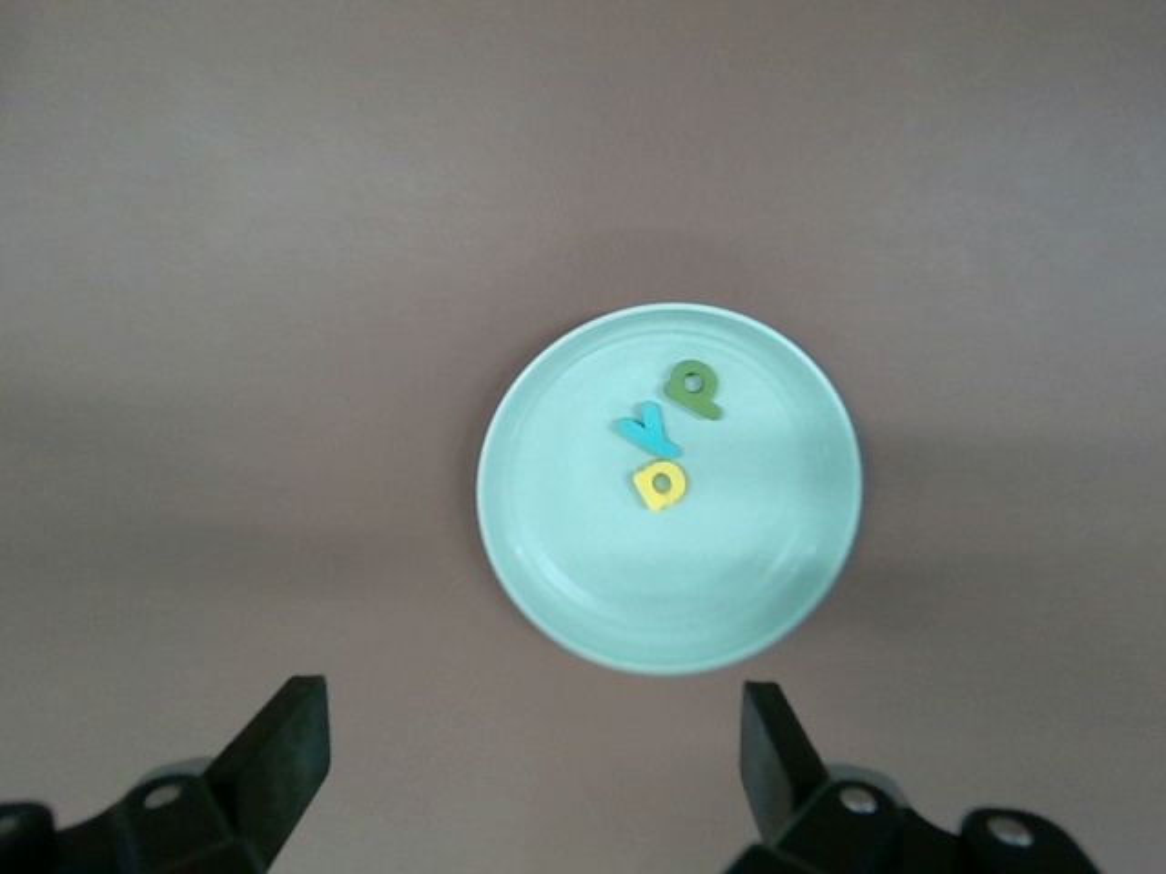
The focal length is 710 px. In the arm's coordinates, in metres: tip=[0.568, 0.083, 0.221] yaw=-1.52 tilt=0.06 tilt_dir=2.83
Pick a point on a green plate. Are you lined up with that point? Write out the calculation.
Green plate: pixel (767, 545)
Going straight down, the gripper lands at: (571, 479)
Error right in the picture: about 0.108 m
Error up in the picture: about -0.040 m
Picture right, in the arm's axes = (cos(yaw), sin(yaw)) = (cos(-1.52), sin(-1.52)) = (0.051, -0.999)
Picture up, in the arm's axes = (-sin(yaw), cos(yaw)) = (0.999, 0.051)
Move = error right * picture right + error up * picture up = 0.108 * (0.051, -0.999) + (-0.040) * (0.999, 0.051) = (-0.034, -0.110) m
New position = tip + move = (0.568, 0.083) + (-0.034, -0.110) = (0.534, -0.027) m
Length of the move = sqrt((-0.034)^2 + (-0.110)^2) = 0.115 m
Lined up (within 0.02 m)? 0.115 >= 0.02, so no
